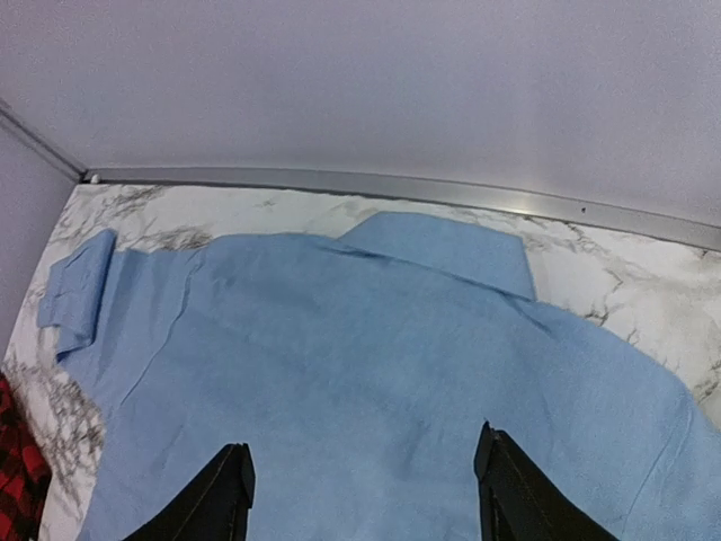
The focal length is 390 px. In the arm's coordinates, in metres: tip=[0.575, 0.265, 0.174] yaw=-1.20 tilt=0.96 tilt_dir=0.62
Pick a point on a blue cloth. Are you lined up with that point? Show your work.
Blue cloth: pixel (356, 355)
Where the gripper would land if lowered vertically: (432, 451)
Gap right in the picture ≈ -0.046 m
Gap up in the picture ≈ 0.066 m
Picture right, in the arm's axes = (cos(yaw), sin(yaw)) = (cos(-1.20), sin(-1.20)) = (0.362, -0.932)
Picture up, in the arm's axes = (-sin(yaw), cos(yaw)) = (0.932, 0.362)
Move = gap right * picture right + gap up * picture up = -0.046 * (0.362, -0.932) + 0.066 * (0.932, 0.362) = (0.045, 0.067) m
New position = tip + move = (0.575, 0.265) + (0.045, 0.067) = (0.620, 0.332) m
Distance to move = sqrt(0.045^2 + 0.067^2) = 0.081 m
Lined up (within 0.02 m)? 0.081 >= 0.02, so no
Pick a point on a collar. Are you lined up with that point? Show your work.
Collar: pixel (484, 256)
Where the gripper would land if lowered vertically: (432, 451)
Gap right in the picture ≈ 0.047 m
Gap up in the picture ≈ 0.122 m
Picture right, in the arm's axes = (cos(yaw), sin(yaw)) = (cos(-1.20), sin(-1.20)) = (0.362, -0.932)
Picture up, in the arm's axes = (-sin(yaw), cos(yaw)) = (0.932, 0.362)
Move = gap right * picture right + gap up * picture up = 0.047 * (0.362, -0.932) + 0.122 * (0.932, 0.362) = (0.131, 0.000) m
New position = tip + move = (0.575, 0.265) + (0.131, 0.000) = (0.706, 0.265) m
Distance to move = sqrt(0.131^2 + 0.000^2) = 0.131 m
Lined up (within 0.02 m)? 0.131 >= 0.02, so no
